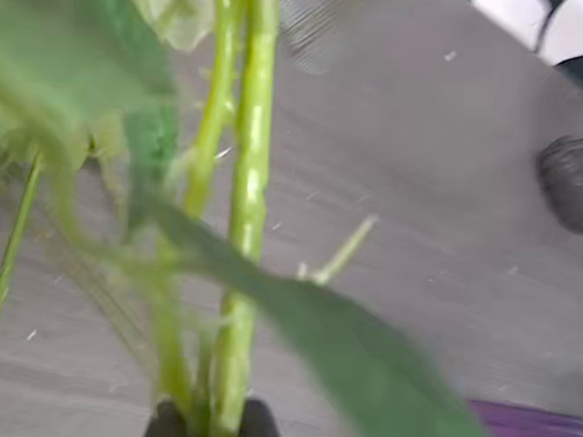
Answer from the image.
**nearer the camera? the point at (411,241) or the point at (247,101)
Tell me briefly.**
The point at (247,101).

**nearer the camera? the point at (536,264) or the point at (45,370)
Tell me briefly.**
The point at (45,370).

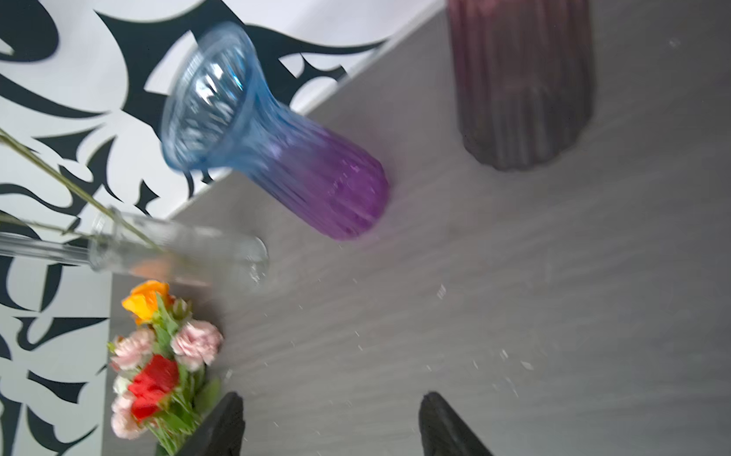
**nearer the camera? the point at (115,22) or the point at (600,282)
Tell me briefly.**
The point at (600,282).

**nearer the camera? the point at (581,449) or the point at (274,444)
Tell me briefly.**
The point at (581,449).

